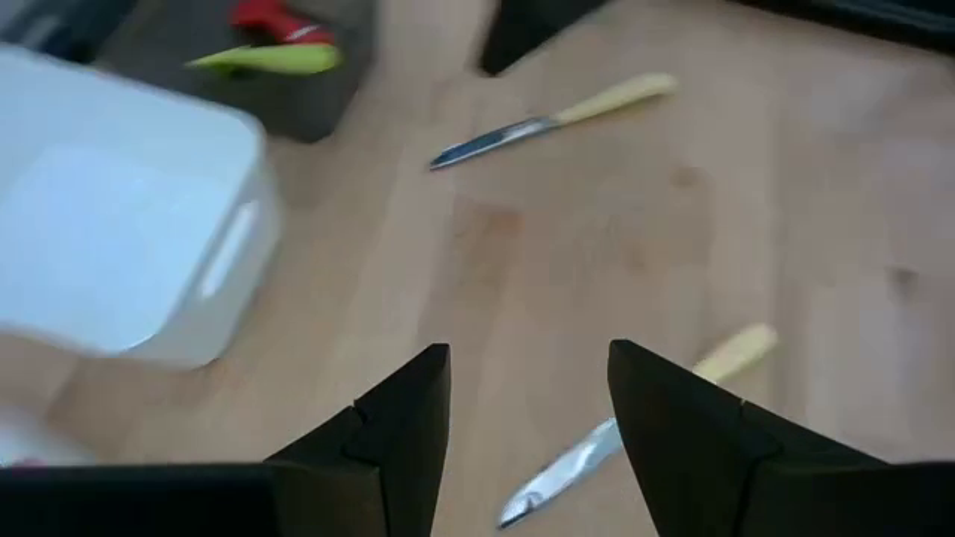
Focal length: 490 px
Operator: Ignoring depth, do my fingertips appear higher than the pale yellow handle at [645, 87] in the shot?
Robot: no
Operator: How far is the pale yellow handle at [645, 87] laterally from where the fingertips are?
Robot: right by 12.3 centimeters
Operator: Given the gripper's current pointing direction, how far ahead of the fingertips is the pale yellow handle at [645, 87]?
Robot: approx. 32.6 centimeters
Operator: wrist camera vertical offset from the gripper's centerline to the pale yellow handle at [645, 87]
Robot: up by 6.5 centimeters
